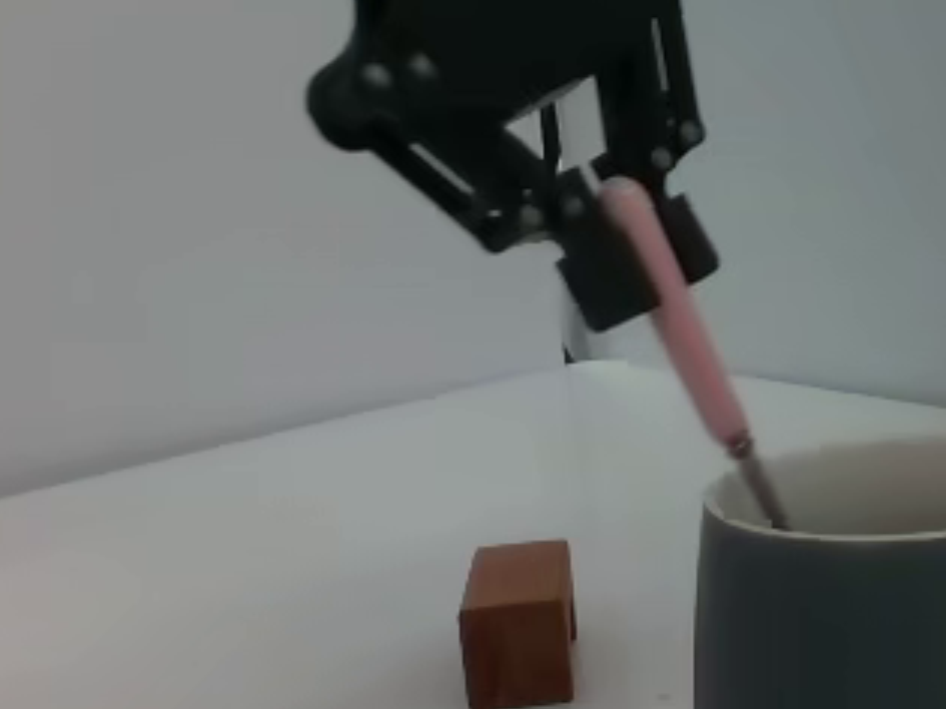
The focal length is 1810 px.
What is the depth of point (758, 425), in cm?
82.0
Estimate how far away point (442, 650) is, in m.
0.56
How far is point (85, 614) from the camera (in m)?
0.63
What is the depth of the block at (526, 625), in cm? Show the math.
Real size: about 3.2 cm
Edges: (459, 631), (576, 621)
Size in pixels = sqrt((576 - 459)^2 + (631 - 621)^2) = 117 px
Depth = focal length * real size / size in pixels = 1810 * 3.2 / 117 = 49.5 cm
